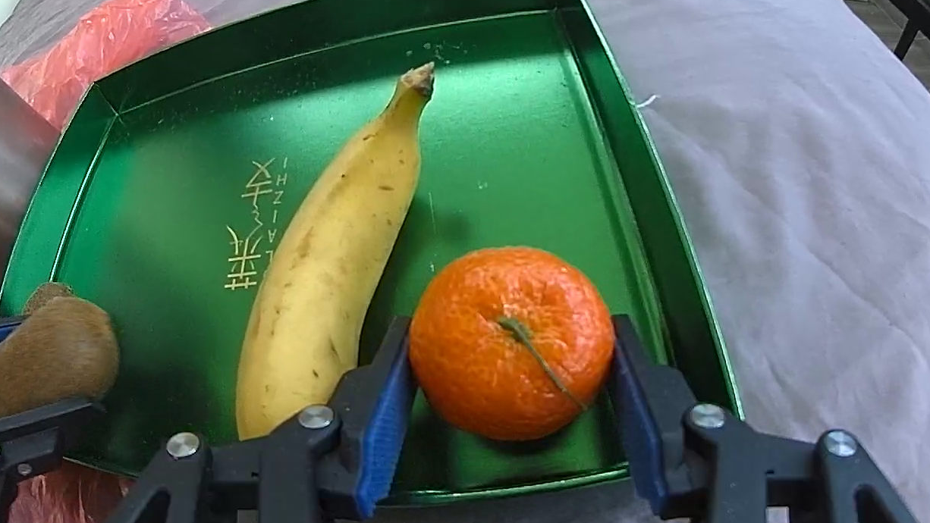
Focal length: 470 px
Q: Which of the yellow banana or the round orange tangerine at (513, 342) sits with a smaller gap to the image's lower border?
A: The round orange tangerine
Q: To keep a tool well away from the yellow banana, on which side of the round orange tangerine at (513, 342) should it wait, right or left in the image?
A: Right
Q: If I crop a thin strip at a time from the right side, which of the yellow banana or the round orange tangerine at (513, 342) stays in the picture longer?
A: The yellow banana
